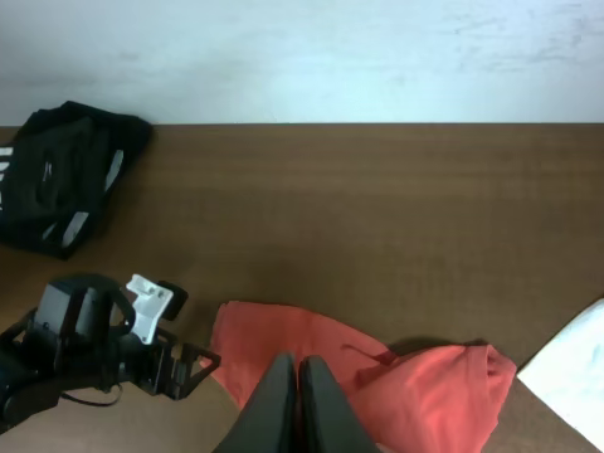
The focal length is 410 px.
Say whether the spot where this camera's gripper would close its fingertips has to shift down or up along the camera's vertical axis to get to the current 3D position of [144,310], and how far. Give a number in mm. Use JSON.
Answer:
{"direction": "down", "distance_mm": 68}

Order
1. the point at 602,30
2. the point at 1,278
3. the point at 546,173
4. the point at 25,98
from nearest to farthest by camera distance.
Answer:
the point at 602,30 → the point at 546,173 → the point at 1,278 → the point at 25,98

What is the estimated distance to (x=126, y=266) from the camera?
27.68 inches

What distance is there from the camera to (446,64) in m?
0.615

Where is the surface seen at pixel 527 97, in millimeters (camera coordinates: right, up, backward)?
(356, 203, -644)

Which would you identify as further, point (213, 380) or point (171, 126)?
point (171, 126)

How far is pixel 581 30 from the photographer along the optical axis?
536 millimetres

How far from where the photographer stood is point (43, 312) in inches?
15.69

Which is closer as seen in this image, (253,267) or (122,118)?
(253,267)

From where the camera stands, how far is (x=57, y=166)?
0.706m

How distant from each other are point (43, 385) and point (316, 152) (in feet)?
1.759

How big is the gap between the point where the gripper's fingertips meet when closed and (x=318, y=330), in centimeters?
50.6

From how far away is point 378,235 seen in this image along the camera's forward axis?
2.116 feet

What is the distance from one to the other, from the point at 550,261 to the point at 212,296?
504 mm

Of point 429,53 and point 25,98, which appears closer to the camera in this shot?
point 429,53

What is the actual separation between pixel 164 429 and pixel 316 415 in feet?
1.950

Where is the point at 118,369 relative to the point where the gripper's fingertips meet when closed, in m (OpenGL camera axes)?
(-0.205, -0.127, -0.361)

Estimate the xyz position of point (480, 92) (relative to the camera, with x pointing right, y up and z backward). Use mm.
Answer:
(284, 214, -651)

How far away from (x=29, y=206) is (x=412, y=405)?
0.682 metres

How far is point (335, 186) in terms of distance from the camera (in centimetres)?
70.2

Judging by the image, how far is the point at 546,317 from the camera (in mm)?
546

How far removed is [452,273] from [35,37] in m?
0.787

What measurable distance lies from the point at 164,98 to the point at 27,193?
29.6 centimetres

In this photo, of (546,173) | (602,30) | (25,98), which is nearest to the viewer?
(602,30)

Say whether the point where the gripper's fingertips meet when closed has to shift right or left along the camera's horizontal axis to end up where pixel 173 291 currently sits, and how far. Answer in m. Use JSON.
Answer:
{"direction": "left", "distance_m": 0.162}

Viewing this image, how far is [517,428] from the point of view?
49.4 cm

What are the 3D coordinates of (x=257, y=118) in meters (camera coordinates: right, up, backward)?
(-0.087, 0.209, -0.790)
